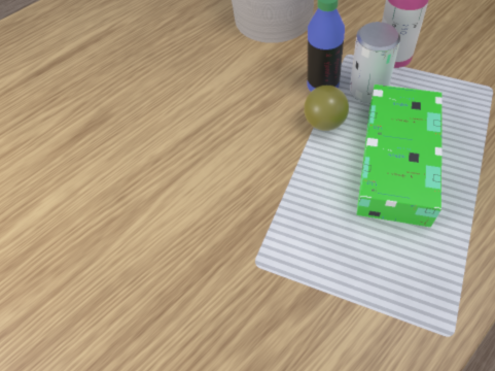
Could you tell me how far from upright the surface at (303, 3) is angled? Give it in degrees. About 0 deg.
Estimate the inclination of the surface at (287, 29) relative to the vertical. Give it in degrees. About 0 deg.
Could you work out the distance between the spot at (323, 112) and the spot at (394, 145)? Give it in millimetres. About 117 millimeters.
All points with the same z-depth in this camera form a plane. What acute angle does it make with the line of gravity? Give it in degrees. About 59 deg.
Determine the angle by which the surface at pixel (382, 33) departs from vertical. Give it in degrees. About 90 deg.
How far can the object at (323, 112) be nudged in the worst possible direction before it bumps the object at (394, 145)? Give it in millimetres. About 34 millimeters.
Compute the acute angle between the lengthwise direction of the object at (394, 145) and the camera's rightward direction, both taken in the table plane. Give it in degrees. About 76 deg.
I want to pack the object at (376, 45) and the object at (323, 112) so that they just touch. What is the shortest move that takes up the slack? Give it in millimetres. About 37 millimeters.
